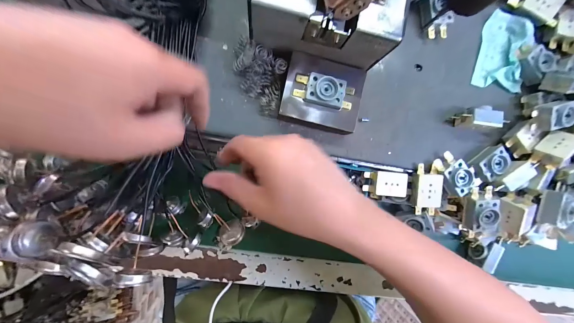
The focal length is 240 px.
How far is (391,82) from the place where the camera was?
28.1 centimetres

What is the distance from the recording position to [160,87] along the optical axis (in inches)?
5.45

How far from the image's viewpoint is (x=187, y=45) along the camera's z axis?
9.11 inches

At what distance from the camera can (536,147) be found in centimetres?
27.0

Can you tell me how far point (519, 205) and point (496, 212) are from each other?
0.095 feet

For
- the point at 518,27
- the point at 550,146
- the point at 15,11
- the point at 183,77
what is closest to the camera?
the point at 15,11

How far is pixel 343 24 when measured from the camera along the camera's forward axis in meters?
0.200

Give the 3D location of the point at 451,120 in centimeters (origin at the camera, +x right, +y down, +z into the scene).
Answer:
(19.4, -4.9, 28.5)

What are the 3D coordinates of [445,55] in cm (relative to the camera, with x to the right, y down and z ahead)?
(19.0, -12.7, 28.9)

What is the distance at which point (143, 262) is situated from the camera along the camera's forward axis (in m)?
0.269

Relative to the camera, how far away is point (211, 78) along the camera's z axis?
25.4cm

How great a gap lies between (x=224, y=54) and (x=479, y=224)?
0.336 meters

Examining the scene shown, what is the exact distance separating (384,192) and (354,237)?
0.109m

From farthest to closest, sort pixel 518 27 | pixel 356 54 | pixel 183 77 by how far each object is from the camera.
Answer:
1. pixel 518 27
2. pixel 356 54
3. pixel 183 77

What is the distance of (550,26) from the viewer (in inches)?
11.28

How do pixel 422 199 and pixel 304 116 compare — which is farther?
pixel 422 199

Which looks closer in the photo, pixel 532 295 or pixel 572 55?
pixel 572 55

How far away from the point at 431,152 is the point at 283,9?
226 millimetres

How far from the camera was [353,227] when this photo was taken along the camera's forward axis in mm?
187

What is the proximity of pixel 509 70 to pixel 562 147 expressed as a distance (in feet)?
0.342

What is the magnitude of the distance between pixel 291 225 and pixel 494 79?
1.005 ft

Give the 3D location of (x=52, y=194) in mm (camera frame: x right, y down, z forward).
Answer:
(-194, 27, 200)

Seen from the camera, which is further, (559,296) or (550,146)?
(559,296)
